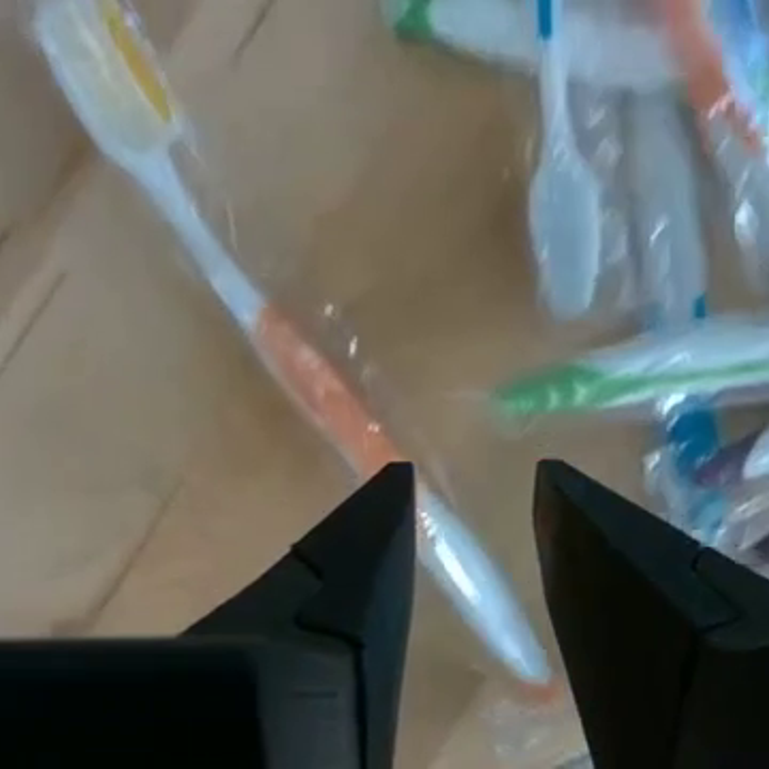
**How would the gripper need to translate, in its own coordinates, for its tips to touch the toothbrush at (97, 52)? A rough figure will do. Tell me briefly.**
Travel 7 cm to the left, 7 cm up and 4 cm forward.

